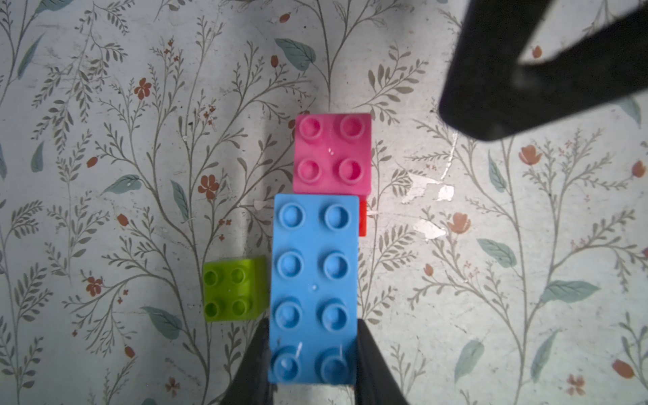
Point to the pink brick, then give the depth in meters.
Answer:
[333, 152], 0.090 meters

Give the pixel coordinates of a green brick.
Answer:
(233, 289)

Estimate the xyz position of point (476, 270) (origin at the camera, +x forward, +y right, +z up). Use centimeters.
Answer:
(13.5, 9.1, -3.8)

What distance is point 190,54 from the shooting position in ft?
0.56

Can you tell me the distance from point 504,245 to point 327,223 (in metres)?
0.12

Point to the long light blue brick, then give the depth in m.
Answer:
(316, 267), 0.081 m

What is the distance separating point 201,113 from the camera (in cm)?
16.4

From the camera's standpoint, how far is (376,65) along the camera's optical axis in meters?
0.15

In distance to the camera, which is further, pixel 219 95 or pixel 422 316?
pixel 219 95

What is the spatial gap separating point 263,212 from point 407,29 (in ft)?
0.50

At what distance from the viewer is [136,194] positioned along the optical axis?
0.539 ft

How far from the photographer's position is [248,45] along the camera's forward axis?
16.5 centimetres

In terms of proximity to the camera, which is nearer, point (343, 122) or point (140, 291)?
point (343, 122)

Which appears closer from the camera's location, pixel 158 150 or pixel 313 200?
pixel 313 200

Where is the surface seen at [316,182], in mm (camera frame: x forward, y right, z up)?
(89, -3, 8)

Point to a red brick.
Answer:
(363,216)

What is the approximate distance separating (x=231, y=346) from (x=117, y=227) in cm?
11.5

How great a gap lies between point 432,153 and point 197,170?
159 mm

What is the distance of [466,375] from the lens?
5.14 inches

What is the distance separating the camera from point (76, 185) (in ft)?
0.56

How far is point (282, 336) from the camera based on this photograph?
0.260ft
